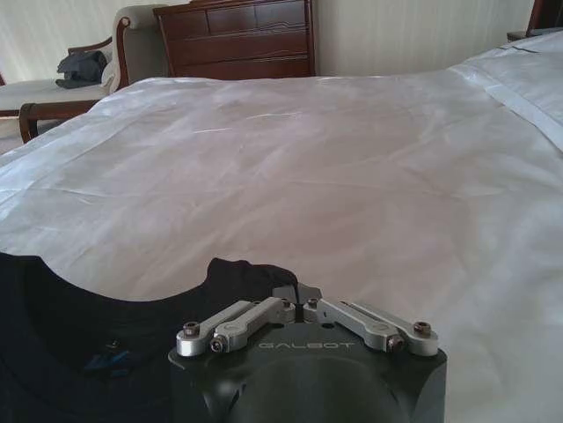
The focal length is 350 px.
The 3D distance between the black fabric at (81, 66) and the headboard at (215, 39) comes to 1.17 m.
The real width of the black fabric at (81, 66) is roughly 0.39 m.
The headboard at (215, 39) has a depth from the camera of 2.53 m.
